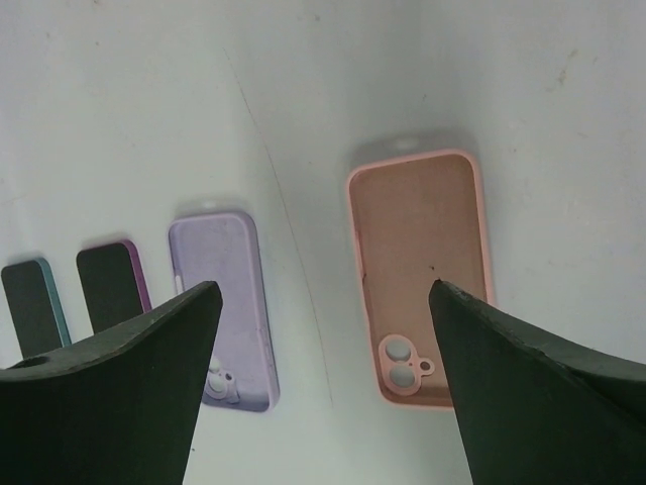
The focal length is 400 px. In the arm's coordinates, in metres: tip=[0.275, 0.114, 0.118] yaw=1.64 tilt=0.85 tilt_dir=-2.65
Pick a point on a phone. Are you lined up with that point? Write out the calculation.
Phone: at (27, 282)
Going straight down, the gripper lands at: (395, 253)
Gap right in the picture ≈ -0.366 m
Gap up in the picture ≈ -0.049 m
Picture right, in the arm's axes = (cos(yaw), sin(yaw)) = (cos(1.64), sin(1.64)) = (-0.069, 0.998)
Picture up, in the arm's axes = (-sin(yaw), cos(yaw)) = (-0.998, -0.069)
Move = gap right × picture right + gap up × picture up = -0.366 × (-0.069, 0.998) + (-0.049) × (-0.998, -0.069) = (0.074, -0.362) m
New position = tip + move = (0.275, 0.114) + (0.074, -0.362) = (0.349, -0.248) m
Distance to move = √(0.074² + (-0.362)²) = 0.369 m
Lined up (within 0.02 m)? 0.369 ≥ 0.02, so no
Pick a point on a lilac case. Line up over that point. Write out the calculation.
Lilac case: at (214, 247)
Going straight down, the gripper lands at: (395, 253)
Gap right in the picture ≈ -0.137 m
Gap up in the picture ≈ -0.004 m
Picture right, in the arm's axes = (cos(yaw), sin(yaw)) = (cos(1.64), sin(1.64)) = (-0.069, 0.998)
Picture up, in the arm's axes = (-sin(yaw), cos(yaw)) = (-0.998, -0.069)
Move = gap right × picture right + gap up × picture up = -0.137 × (-0.069, 0.998) + (-0.004) × (-0.998, -0.069) = (0.013, -0.136) m
New position = tip + move = (0.275, 0.114) + (0.013, -0.136) = (0.288, -0.022) m
Distance to move = √(0.013² + (-0.136)²) = 0.137 m
Already lined up (within 0.02 m)? 0.137 ≥ 0.02, so no
